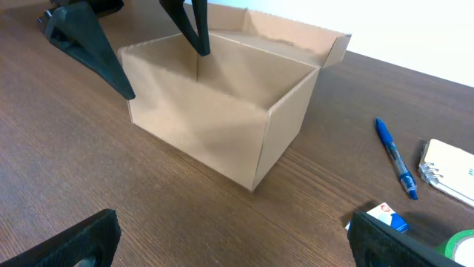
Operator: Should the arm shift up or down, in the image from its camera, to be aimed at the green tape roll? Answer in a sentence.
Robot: Nudge it down.
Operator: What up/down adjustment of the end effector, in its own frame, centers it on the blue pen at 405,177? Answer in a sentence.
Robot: Move 3.8 inches down.
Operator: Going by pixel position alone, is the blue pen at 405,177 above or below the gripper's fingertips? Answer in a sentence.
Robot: The blue pen at 405,177 appears above the gripper's fingertips in the frame.
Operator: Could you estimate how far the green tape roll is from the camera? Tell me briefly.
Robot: Close to 7.5 inches.
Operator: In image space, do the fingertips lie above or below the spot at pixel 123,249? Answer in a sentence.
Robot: The fingertips appear above the spot at pixel 123,249 in the picture.
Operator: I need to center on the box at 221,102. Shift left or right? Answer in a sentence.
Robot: That's left.
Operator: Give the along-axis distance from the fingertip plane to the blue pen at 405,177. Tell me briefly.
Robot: Roughly 6.6 inches ahead of the tips.
